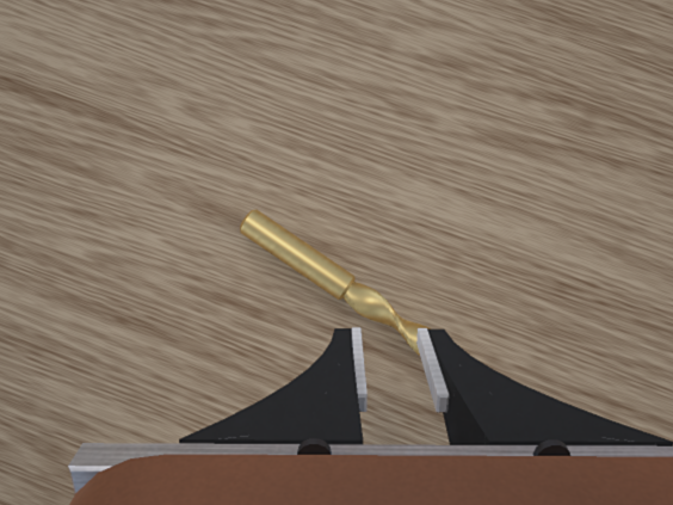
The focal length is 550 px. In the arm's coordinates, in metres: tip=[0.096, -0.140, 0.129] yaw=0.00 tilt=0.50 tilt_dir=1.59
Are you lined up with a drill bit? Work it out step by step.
Drill bit: at (326, 273)
Spot straight below the gripper: (368, 334)
Offset right in the image ≈ -0.018 m
Offset up in the image ≈ 0.024 m
Image right, in the arm's axes = (cos(yaw), sin(yaw)) = (cos(0.00), sin(0.00)) = (1.000, 0.000)
Image up, in the arm's axes = (-sin(yaw), cos(yaw)) = (0.000, 1.000)
Move = offset right × image right + offset up × image up = -0.018 × (1.000, 0.000) + 0.024 × (0.000, 1.000) = (-0.018, 0.024) m
Goal = tip + move = (0.096, -0.140) + (-0.018, 0.024) = (0.078, -0.116) m
Distance to move = √((-0.018)² + 0.024²) = 0.030 m
Lined up (within 0.02 m)? 0.030 ≥ 0.02, so no
